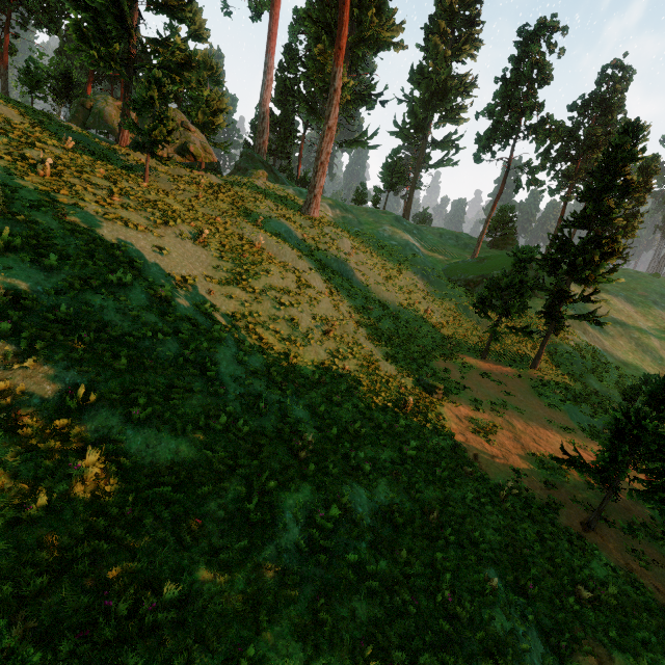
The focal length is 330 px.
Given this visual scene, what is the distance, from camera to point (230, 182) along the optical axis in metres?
32.3

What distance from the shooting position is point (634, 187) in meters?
20.5

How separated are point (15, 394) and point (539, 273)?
141ft

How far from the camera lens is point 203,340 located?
10961mm

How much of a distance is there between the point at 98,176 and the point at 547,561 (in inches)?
922

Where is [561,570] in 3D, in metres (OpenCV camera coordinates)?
(6.80, 7.08, 9.87)

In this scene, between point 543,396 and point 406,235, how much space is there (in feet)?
83.8

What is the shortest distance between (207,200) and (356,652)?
24388 millimetres

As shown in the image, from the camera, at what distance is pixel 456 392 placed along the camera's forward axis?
20.2 metres

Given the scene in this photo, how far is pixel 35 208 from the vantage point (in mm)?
11031

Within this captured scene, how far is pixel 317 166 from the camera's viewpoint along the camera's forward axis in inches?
1192

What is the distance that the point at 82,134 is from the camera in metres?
21.5

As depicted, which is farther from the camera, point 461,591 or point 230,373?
point 230,373

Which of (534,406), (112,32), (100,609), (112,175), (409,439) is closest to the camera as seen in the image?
(100,609)

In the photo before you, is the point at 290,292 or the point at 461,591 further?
the point at 290,292

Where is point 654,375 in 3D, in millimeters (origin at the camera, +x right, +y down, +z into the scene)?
(20492, 2748, 21188)

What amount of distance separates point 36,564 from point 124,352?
16.0 ft

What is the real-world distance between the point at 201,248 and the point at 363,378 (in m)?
10.5

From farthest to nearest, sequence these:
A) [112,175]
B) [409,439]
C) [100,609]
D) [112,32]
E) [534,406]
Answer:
[112,32] → [534,406] → [112,175] → [409,439] → [100,609]

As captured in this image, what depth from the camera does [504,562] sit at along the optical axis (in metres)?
9.43

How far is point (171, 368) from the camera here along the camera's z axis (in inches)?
359

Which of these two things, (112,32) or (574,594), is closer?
(574,594)

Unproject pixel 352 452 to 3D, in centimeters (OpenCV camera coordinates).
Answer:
(62, 368, 1019)
